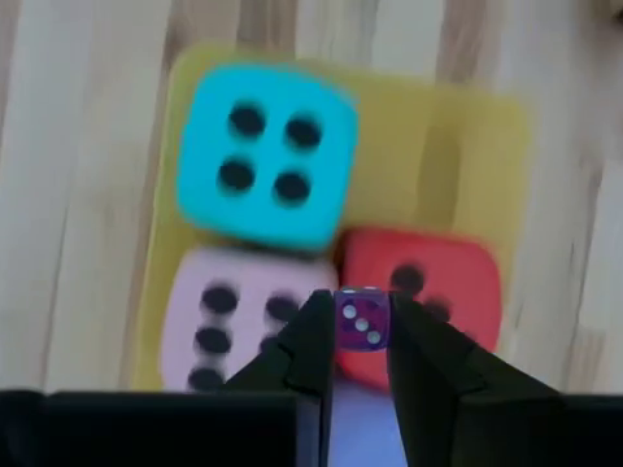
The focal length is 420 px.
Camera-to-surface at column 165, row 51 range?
Close to 10.4 in.
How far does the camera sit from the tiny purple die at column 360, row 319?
Maybe 4.0 in.
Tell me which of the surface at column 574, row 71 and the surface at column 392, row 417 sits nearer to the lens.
I'd say the surface at column 392, row 417.
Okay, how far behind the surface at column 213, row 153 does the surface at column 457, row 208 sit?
About 3.6 in.
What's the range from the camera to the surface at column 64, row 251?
The surface at column 64, row 251 sits about 10.5 in away.
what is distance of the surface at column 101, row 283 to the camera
Somewhere near 10.6 in.
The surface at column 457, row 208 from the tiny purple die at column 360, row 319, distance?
roughly 8.0 in
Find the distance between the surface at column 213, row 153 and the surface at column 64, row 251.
About 5.6 in, straight-line.
